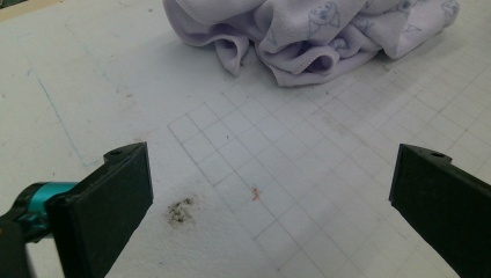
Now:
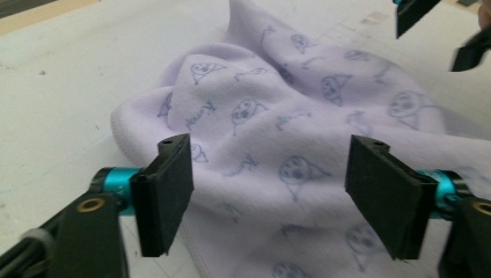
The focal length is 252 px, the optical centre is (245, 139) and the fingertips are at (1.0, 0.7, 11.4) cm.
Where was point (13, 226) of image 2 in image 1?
[137, 109]
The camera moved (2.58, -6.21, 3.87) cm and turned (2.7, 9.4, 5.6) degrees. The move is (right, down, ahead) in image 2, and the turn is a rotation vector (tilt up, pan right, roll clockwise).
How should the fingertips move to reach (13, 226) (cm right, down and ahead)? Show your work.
In image 1: (137, 109)
Lens distortion: small
Corrected for the turn = (137, 109) rotated by (-2.7, -9.4, -5.6) degrees = (82, 133)
Shift in y = 133 - 226 = -93 px
Pixels from centre = 133 - 139 = -6 px
Depth = (focal length × move down - pixels from centre × move ahead) / shift = (252 × (-6.21) - (-6) × 3.87) / (-93) = (-1564.92 - (-23.22)) / (-93) = -1541.7 / (-93) = 16.6 cm
Right of the camera = (x - centre x) × depth / focal length = (13 - 245) × 16.6 / 252 = -15.3 cm
Down from the camera = (y - centre y) × depth / focal length = (226 - 139) × 16.6 / 252 = 5.7 cm
Offset = (right, down, depth) - fingertips = (-15.3, 5.7, 16.6) - (1.0, 0.7, 11.4) = (-16.3, 5.0, 5.2) cm
Between the fingers? no
